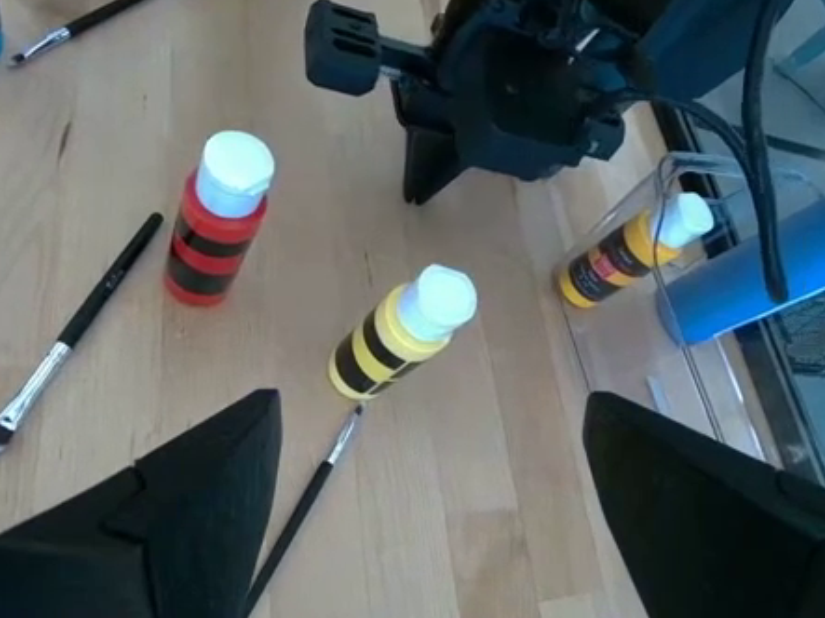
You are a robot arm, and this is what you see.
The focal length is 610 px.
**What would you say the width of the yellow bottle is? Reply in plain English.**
3.2 centimetres or so.

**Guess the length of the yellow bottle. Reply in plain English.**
Roughly 10.3 centimetres at its longest.

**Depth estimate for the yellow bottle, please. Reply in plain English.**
That's 36.0 centimetres.

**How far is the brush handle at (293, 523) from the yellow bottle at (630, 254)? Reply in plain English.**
Around 24.5 centimetres, point to point.

